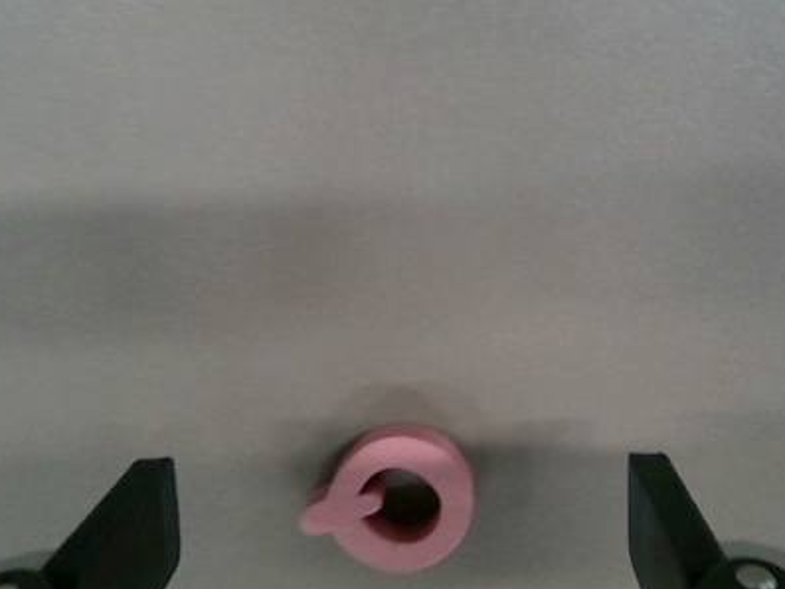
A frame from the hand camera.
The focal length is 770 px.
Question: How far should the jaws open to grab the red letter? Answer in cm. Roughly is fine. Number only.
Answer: 3

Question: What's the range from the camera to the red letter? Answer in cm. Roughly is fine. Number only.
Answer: 17

